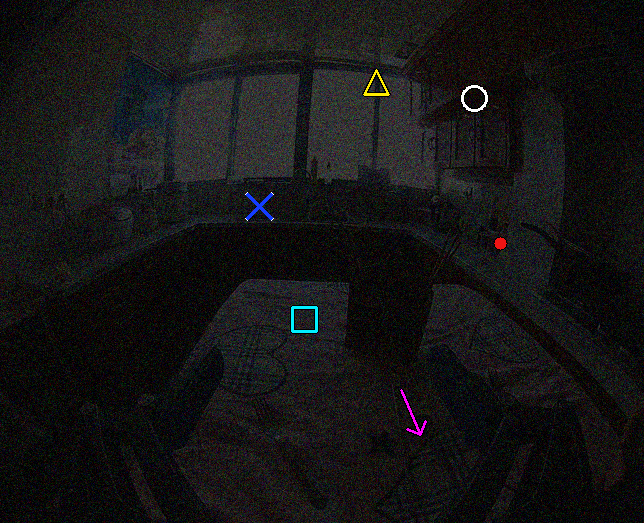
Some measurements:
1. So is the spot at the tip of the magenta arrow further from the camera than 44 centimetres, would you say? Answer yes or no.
No
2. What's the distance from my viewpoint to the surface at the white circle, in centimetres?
About 96.4 centimetres
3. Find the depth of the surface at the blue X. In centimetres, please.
About 200.3 centimetres
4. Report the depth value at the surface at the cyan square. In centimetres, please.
About 57.0 centimetres
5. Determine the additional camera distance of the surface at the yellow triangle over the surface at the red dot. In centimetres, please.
About 67.4 centimetres
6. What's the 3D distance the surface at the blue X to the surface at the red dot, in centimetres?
About 179.8 centimetres
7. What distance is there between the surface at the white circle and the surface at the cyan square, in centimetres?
About 149.7 centimetres
